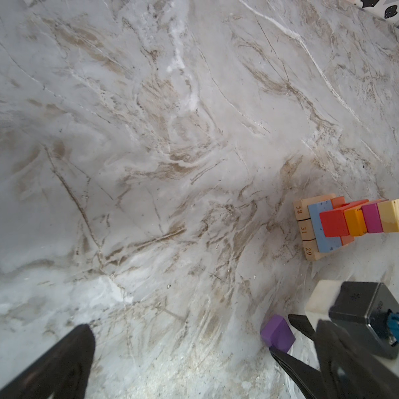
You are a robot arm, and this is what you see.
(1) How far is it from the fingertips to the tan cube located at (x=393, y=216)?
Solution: About 23.3 cm.
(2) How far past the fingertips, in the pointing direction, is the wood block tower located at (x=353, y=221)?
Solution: About 15.6 cm.
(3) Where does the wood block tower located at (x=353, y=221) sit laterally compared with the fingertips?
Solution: Right 16.5 cm.
